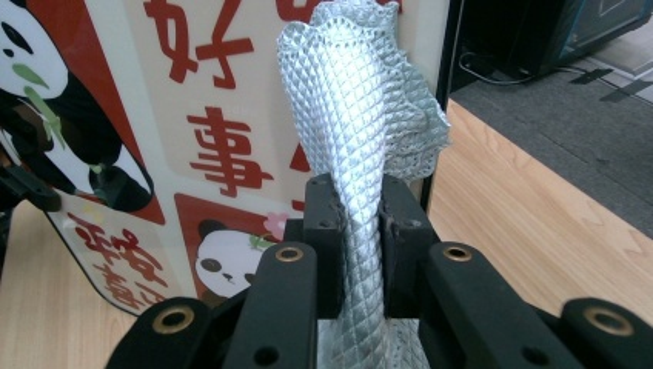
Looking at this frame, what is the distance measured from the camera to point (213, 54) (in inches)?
5.02

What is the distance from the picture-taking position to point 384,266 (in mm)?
82

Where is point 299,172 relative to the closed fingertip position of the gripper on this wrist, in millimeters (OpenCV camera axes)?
(-20, -11, 30)

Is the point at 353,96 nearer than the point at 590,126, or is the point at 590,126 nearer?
the point at 353,96

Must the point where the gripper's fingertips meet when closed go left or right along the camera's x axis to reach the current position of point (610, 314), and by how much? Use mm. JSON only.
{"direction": "right", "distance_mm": 38}

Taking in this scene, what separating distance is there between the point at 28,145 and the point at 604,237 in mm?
469

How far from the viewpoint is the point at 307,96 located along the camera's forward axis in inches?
3.67

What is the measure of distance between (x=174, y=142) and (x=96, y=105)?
5.1 cm

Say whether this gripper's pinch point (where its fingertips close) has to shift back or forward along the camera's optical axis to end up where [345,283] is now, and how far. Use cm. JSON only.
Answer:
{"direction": "back", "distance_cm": 3.0}

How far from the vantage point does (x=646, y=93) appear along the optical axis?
1.266 meters

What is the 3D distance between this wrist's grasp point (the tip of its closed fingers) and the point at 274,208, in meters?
0.059

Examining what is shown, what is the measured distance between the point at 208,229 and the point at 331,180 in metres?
0.124

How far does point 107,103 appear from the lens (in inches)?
6.64

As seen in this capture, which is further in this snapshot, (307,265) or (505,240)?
(505,240)

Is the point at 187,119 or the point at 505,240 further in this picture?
the point at 505,240

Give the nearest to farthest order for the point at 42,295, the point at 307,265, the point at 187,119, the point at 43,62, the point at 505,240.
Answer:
the point at 307,265
the point at 187,119
the point at 43,62
the point at 505,240
the point at 42,295

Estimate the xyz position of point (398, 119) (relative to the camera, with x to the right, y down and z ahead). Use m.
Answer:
(0.021, -0.019, 0.095)

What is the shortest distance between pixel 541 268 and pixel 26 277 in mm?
548

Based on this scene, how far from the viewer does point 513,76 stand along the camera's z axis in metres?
1.415

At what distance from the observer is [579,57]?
144.2 centimetres

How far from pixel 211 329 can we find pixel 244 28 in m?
0.100

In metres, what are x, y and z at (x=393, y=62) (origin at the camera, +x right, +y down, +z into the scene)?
(0.018, -0.033, 0.090)

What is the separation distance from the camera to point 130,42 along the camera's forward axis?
14.0 centimetres

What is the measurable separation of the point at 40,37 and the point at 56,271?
331 mm

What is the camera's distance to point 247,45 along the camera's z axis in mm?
120

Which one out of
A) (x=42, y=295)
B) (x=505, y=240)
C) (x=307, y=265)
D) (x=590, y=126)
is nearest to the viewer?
(x=307, y=265)

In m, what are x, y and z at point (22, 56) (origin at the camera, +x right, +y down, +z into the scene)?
(-0.161, -0.068, 0.177)
